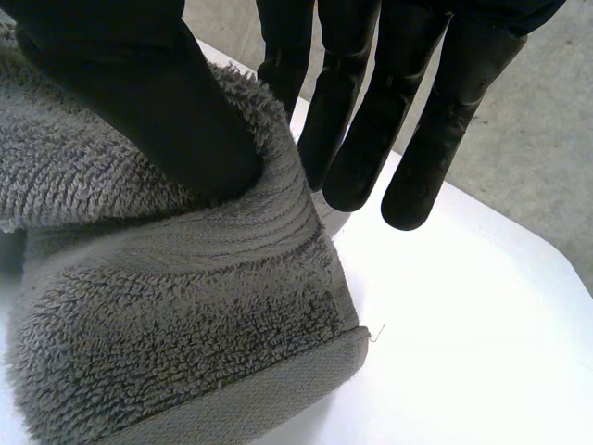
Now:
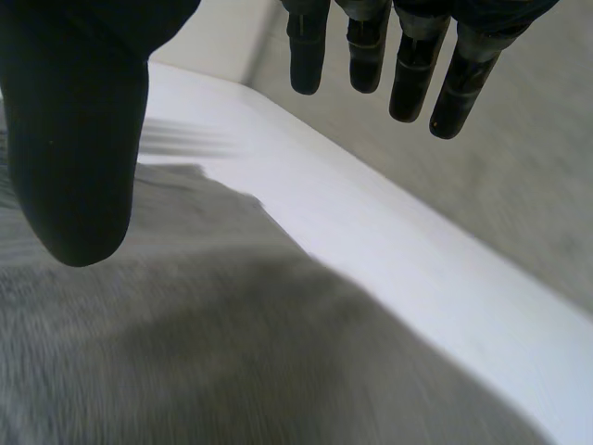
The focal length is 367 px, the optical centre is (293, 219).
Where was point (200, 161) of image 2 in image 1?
out of view
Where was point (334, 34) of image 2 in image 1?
out of view
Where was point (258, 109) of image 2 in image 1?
out of view
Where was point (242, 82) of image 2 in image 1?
out of view
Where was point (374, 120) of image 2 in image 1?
out of view
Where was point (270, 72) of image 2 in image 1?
out of view
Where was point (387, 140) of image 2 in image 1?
out of view
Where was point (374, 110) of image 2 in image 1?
out of view
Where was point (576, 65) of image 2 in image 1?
out of view
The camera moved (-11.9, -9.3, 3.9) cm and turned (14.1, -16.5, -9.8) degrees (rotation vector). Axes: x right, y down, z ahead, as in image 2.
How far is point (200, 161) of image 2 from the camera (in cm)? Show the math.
Match in image 1: out of view, so can't triangulate
Depth ≈ 45.0 cm
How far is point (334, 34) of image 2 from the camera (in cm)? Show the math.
Match in image 1: out of view, so can't triangulate
Depth ≈ 77.7 cm
